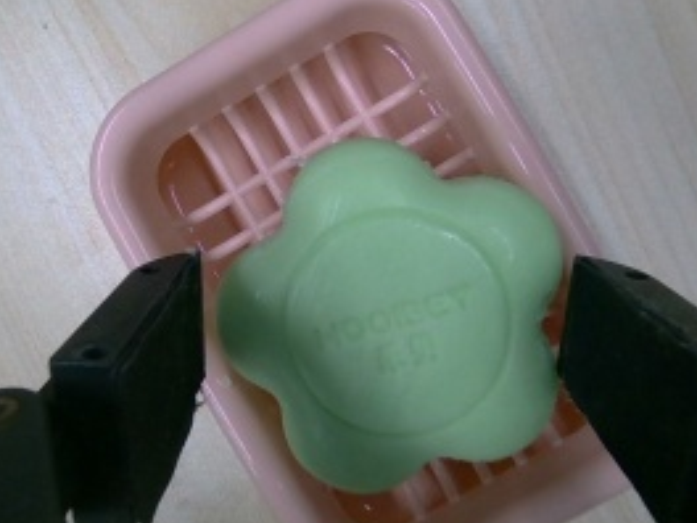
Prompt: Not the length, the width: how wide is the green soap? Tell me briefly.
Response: 5.3 cm wide.

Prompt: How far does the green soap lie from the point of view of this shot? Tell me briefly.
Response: 9.5 cm from the camera.

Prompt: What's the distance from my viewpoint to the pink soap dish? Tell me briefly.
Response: Roughly 11.5 cm from the viewpoint.

